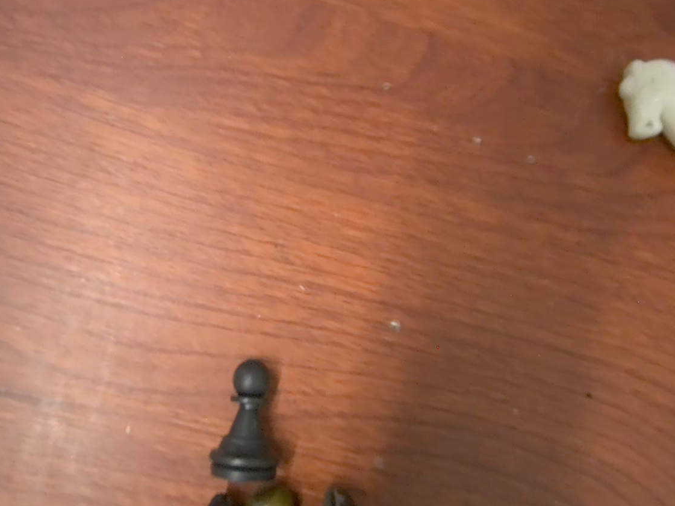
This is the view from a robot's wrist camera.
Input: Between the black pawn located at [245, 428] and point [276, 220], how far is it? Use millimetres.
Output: 45 mm
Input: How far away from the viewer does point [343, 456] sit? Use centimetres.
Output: 9 cm
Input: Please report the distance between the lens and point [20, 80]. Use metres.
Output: 0.09 m
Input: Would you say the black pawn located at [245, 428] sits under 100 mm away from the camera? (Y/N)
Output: Y
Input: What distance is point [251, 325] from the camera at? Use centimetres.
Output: 9 cm
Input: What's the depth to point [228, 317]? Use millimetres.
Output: 94 mm
